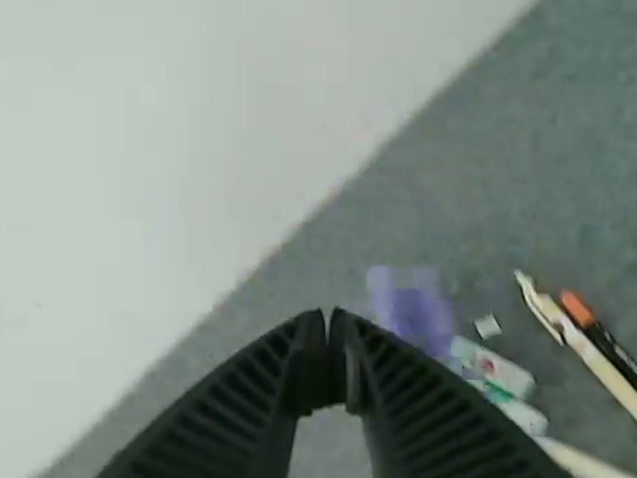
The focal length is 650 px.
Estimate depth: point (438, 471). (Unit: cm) 8.7 centimeters, roughly.
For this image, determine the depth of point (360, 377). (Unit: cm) 11.5 centimeters from the camera.
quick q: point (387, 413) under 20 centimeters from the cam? yep
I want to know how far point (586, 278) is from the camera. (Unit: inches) About 14.6 inches from the camera.
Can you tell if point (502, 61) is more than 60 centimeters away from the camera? nope
